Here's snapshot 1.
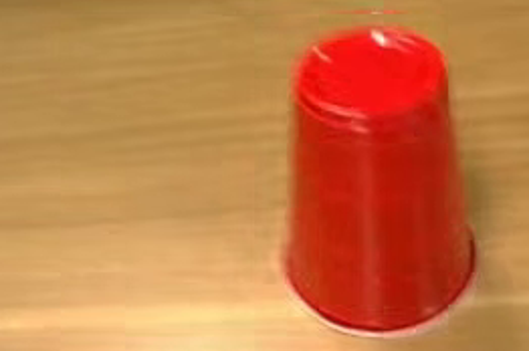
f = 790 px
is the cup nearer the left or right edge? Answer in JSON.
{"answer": "right"}
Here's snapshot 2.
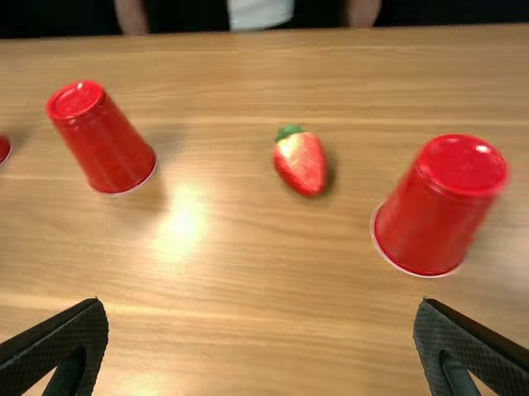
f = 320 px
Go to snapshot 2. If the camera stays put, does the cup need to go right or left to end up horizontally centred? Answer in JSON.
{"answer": "left"}
